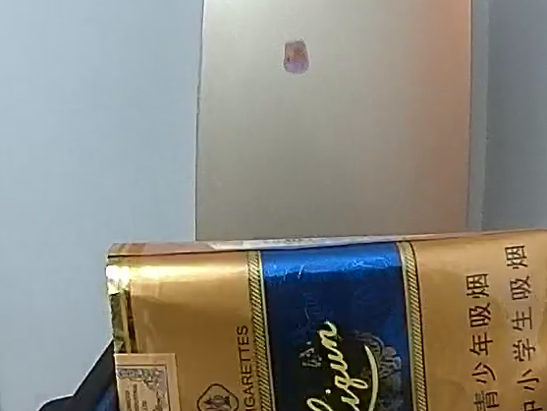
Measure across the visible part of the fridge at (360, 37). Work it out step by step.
Real size ≈ 51.2 cm
Opposite edges: (203, 34), (470, 40)
Size in pixels = sqrt((470 - 203)^2 + (40 - 34)^2) = 267 px
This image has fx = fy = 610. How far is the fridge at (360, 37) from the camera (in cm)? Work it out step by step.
Depth = focal length * real size / size in pixels = 610 * 51.2 / 267 = 117.0 cm
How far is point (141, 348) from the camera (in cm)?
9.3
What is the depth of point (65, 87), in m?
1.474
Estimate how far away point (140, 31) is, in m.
1.509
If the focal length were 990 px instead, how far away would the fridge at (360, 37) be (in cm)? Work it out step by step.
Depth = focal length * real size / size in pixels = 990 * 51.2 / 267 = 189.8 cm
